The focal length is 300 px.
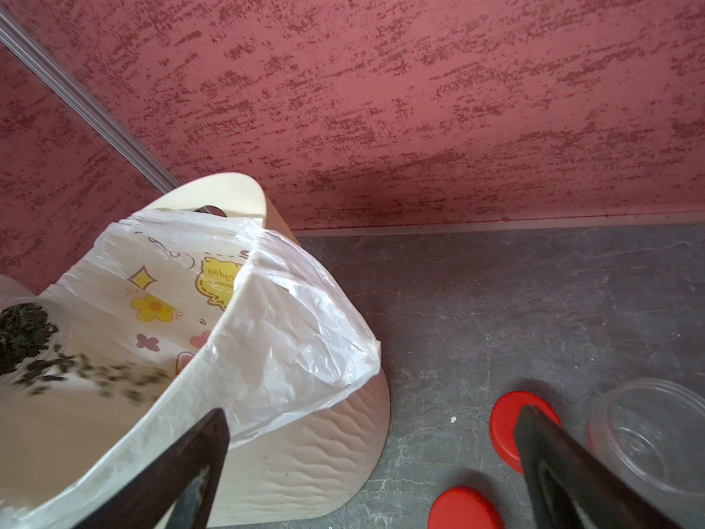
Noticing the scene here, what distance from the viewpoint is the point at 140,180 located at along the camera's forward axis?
73.3 centimetres

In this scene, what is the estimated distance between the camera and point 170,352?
331 millimetres

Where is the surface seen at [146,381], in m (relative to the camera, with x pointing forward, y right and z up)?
(0.326, -0.215, -0.114)

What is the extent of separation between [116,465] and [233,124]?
1.733ft

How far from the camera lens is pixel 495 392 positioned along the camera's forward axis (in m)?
0.347

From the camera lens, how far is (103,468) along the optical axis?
0.137 meters

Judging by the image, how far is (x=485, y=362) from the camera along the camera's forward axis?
0.371 meters

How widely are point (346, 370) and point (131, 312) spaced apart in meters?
0.259

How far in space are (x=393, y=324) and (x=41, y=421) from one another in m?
0.378

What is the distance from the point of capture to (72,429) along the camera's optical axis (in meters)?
0.265

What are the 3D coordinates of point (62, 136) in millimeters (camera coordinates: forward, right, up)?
(617, -574, 236)

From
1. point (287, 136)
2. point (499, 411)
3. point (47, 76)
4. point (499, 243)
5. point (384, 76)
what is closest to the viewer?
point (499, 411)

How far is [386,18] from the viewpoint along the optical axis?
13.00 inches

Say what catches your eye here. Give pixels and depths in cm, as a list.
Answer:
- bin [317, 458]: 25.3 cm

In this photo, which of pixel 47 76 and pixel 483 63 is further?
pixel 47 76

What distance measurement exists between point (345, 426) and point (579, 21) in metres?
0.428

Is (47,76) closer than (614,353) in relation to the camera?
No

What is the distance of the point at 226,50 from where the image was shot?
0.434 m
